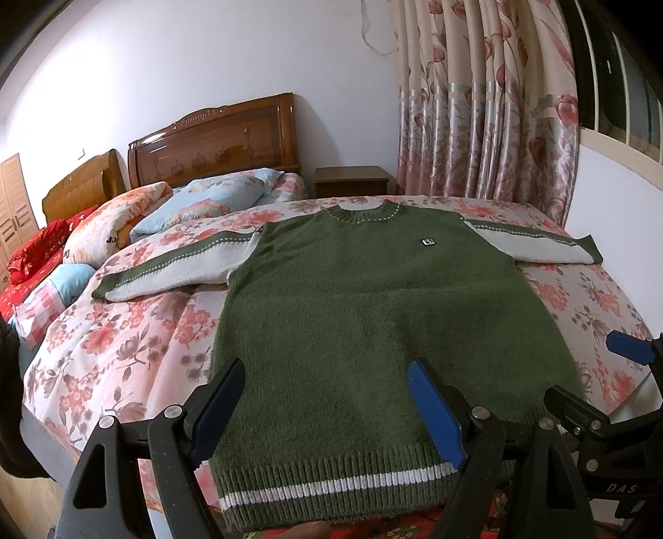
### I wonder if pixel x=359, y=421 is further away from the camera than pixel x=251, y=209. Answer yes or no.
no

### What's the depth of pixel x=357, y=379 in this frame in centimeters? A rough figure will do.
21

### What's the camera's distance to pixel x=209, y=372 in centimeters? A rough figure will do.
23

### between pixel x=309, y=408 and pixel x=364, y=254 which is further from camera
pixel x=364, y=254

